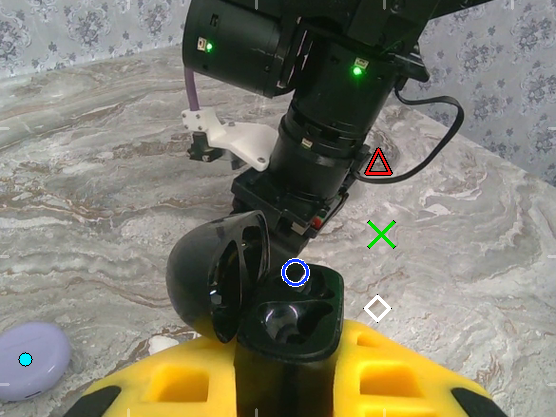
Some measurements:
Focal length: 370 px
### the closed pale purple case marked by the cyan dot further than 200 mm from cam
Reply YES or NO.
YES

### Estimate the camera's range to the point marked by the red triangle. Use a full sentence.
The point marked by the red triangle sits 521 mm from the camera.

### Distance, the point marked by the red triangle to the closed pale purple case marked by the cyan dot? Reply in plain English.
Straight-line distance, the point marked by the red triangle to the closed pale purple case marked by the cyan dot: 446 mm.

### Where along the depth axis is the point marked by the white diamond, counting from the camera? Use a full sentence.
The point marked by the white diamond appears at a camera distance of 346 mm.

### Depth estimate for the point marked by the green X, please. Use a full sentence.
In this image, the depth of the point marked by the green X is roughly 418 mm.

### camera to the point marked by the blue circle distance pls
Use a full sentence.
The distance between the lens and the point marked by the blue circle is 98 mm.

